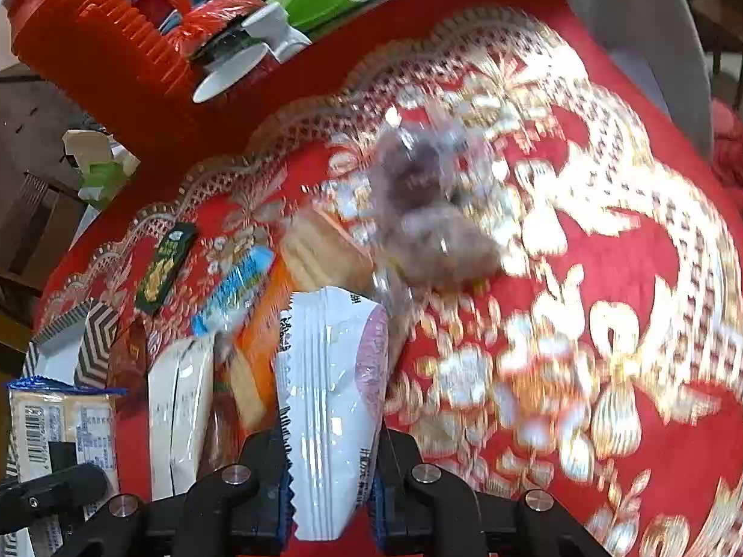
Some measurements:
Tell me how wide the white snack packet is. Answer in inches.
0.9

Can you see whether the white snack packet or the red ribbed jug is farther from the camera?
red ribbed jug

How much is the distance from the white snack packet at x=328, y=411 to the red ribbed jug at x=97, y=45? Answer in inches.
14.7

